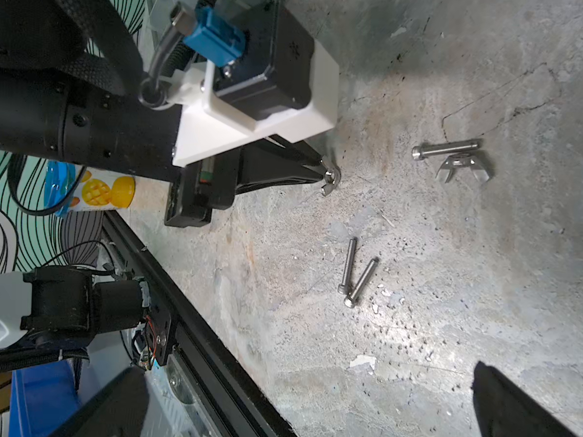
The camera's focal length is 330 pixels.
range to the spot at pixel <325, 113>: 13.9 cm
camera-to-spot at pixel <135, 225> distance: 57.0 cm
distance the spot at pixel <135, 225> to the spot at pixel <491, 266>: 54.6 cm
nearer to lens (the spot at pixel <203, 39> / the spot at pixel <498, 288>): The spot at pixel <203, 39>
nearer of the spot at pixel <217, 226> and the spot at pixel <491, 266>: The spot at pixel <491, 266>
the spot at pixel <271, 207> observed depth: 30.1 cm
